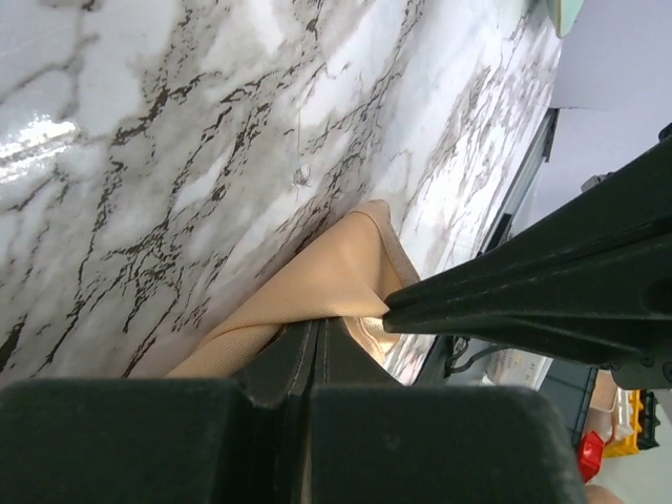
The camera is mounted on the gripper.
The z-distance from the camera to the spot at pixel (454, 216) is 0.309 m.
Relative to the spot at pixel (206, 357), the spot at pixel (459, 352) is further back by 0.333 m.
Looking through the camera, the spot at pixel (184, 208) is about 0.096 m away.
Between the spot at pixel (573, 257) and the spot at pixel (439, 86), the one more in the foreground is the spot at pixel (573, 257).
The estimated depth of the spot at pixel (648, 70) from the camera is 0.499 m.
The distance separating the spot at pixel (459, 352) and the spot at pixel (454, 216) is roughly 0.190 m.
